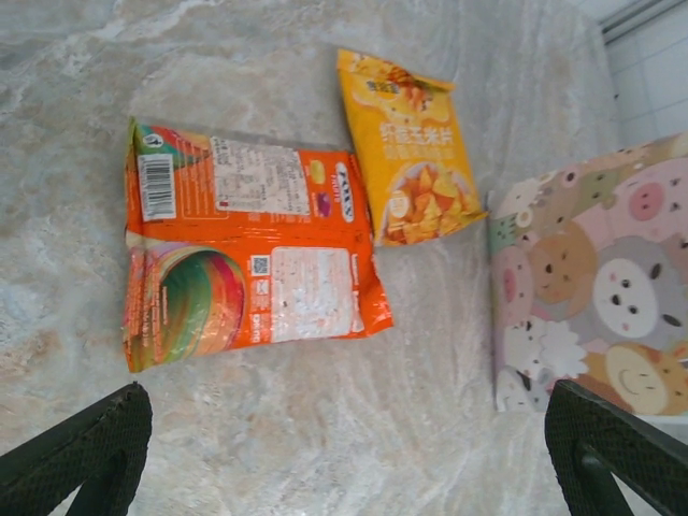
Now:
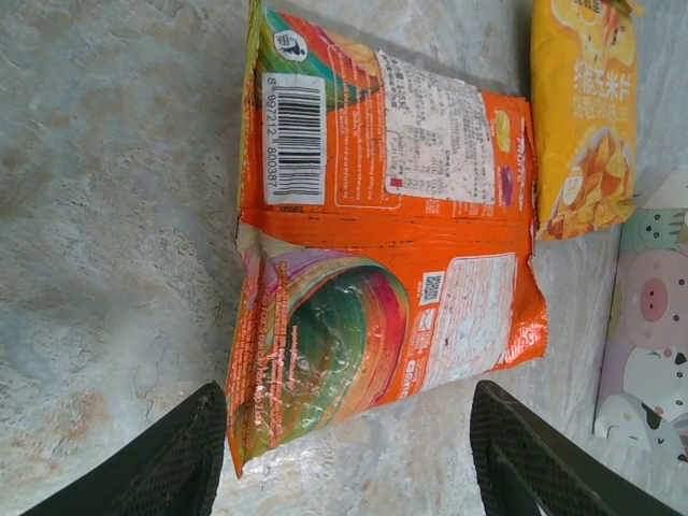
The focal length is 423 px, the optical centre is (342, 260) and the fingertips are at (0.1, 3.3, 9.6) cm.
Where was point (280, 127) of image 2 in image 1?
[148, 180]
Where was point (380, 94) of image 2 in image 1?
[209, 158]
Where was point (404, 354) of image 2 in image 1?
[248, 308]
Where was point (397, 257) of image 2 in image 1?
[229, 246]
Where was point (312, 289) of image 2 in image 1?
[172, 265]
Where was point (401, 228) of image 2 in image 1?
[230, 229]
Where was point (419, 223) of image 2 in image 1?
[244, 226]
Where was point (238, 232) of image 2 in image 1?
[126, 236]
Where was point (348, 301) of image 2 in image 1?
[197, 271]
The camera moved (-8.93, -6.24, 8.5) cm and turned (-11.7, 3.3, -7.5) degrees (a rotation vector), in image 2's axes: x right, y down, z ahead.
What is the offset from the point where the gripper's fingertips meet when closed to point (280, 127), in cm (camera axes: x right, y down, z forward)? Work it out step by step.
Match in image 1: (148, 180)
Lens distortion: small
With the camera's turn undone = (148, 180) rotated by (11.7, -3.3, 7.5) degrees = (122, 52)
Disparity in x = 122 - 280 = -158 px
Pixels from centre = 122 - 342 = -220 px
Depth = (focal length * move right - pixels from centre * move ahead) / disparity = (423 * (-8.93) - (-220) * 8.5) / (-158) = (-3777.39 - (-1870)) / (-158) = -1907.39 / (-158) = 12.1 cm
Right of the camera = (x - centre x) * depth / focal length = (280 - 342) * 12.1 / 423 = -1.8 cm
Down from the camera = (y - centre y) * depth / focal length = (127 - 260) * 12.1 / 423 = -3.8 cm
From the fingertips = (right, down, depth) - fingertips = (-1.8, -3.8, 12.1) - (0.1, 3.3, 9.6) = (-1.9, -7.1, 2.5) cm
Between the fingers? no
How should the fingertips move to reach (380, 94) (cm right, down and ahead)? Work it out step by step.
Match in image 1: (209, 158)
Lens distortion: small
With the camera's turn undone = (209, 158) rotated by (11.7, -3.3, 7.5) degrees = (192, 37)
Disparity in x = 192 - 380 = -188 px
Pixels from centre = 192 - 342 = -150 px
Depth = (focal length * move right - pixels from centre * move ahead) / disparity = (423 * (-8.93) - (-150) * 8.5) / (-188) = (-3777.39 - (-1275)) / (-188) = -2502.39 / (-188) = 13.3 cm
Right of the camera = (x - centre x) * depth / focal length = (380 - 342) * 13.3 / 423 = 1.2 cm
Down from the camera = (y - centre y) * depth / focal length = (94 - 260) * 13.3 / 423 = -5.2 cm
From the fingertips = (right, down, depth) - fingertips = (1.2, -5.2, 13.3) - (0.1, 3.3, 9.6) = (1.1, -8.5, 3.7) cm
Between the fingers? no
